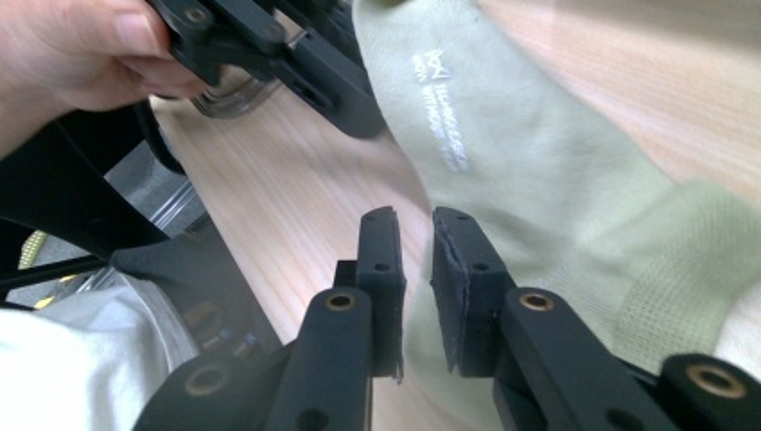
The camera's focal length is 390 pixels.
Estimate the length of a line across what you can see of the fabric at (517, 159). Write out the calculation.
True size ≈ 12.6 cm
Edges: (362, 46), (726, 311)
Size in the image = √((726 - 362)² + (311 - 46)²) = 450 px
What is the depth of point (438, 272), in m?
0.089
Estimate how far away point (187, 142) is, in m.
0.234
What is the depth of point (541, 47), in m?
0.158
